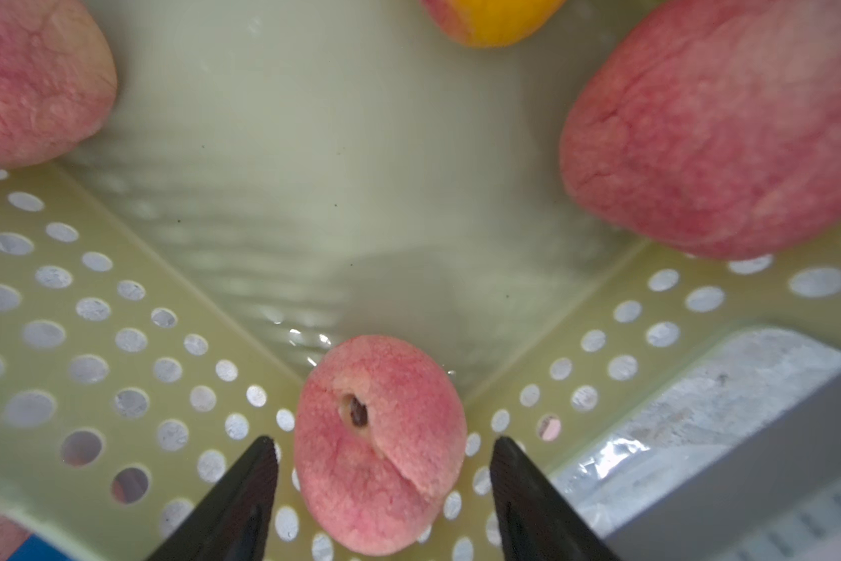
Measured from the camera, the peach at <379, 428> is 11 cm away.
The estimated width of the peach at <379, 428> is 6 cm.
